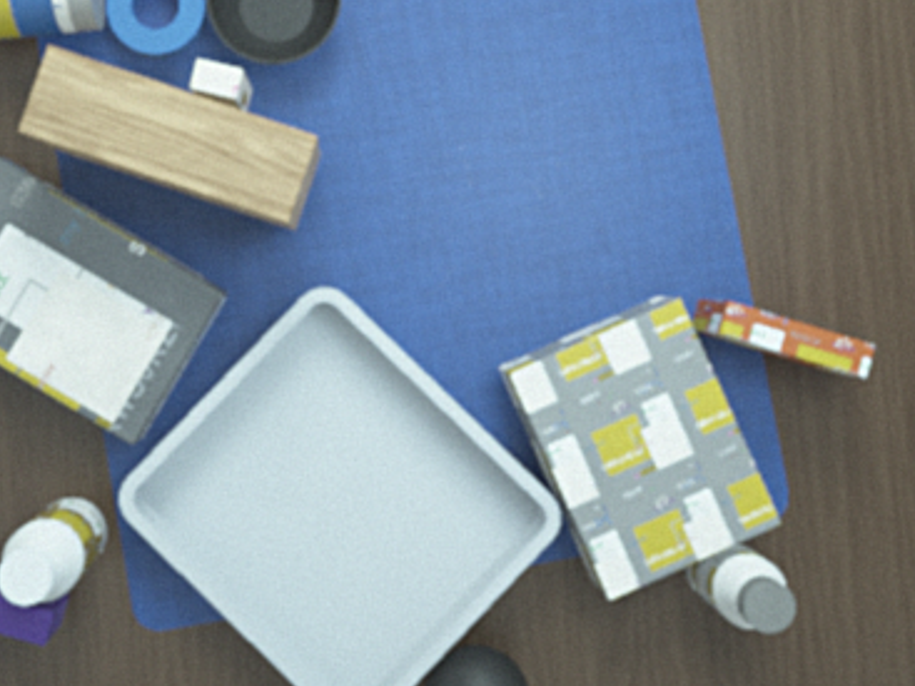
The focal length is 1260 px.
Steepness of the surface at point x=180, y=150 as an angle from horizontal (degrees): 0
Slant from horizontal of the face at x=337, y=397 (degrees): 0
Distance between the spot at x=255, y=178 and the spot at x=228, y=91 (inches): 2.6
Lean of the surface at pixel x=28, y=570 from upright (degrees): 89
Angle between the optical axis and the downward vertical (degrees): 6
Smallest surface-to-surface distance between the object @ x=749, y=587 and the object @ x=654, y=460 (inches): 0.2
